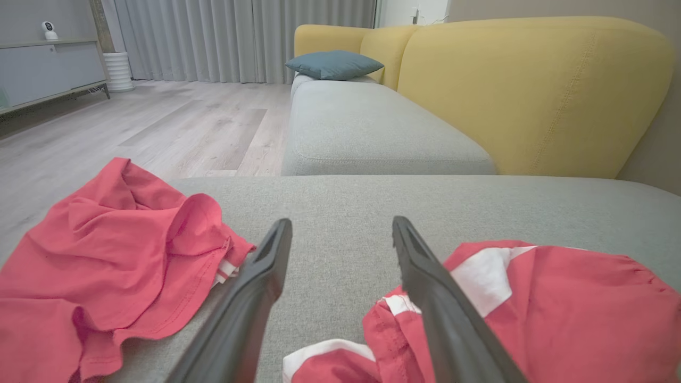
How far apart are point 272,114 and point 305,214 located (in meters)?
2.012

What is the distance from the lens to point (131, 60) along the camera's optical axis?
3053mm

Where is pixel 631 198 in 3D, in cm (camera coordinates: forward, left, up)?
(43.7, -51.8, 0.8)

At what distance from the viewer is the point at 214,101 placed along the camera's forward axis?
241.3 cm

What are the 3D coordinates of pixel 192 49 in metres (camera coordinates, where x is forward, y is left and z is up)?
(3.090, 1.810, 1.873)

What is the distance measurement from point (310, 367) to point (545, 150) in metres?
0.725

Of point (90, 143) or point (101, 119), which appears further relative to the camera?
point (101, 119)

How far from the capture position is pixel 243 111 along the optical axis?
215.5 centimetres

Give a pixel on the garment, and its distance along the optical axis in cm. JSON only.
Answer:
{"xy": [558, 308], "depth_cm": 19.1}

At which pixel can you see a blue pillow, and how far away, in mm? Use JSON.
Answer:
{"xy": [334, 64], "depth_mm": 1553}

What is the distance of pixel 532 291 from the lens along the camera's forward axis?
0.208m

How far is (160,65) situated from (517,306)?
164.22 inches

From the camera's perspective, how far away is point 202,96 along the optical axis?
257.4cm

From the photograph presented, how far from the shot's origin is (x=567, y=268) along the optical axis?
21.7 cm

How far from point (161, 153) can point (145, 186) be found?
1329 millimetres

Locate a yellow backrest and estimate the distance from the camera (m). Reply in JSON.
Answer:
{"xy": [532, 90], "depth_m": 0.617}

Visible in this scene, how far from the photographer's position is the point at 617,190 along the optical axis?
464 millimetres

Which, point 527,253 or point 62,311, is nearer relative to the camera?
point 62,311

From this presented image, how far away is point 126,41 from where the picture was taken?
116.00 inches

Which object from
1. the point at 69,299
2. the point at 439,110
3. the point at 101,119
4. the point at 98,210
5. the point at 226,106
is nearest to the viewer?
the point at 69,299
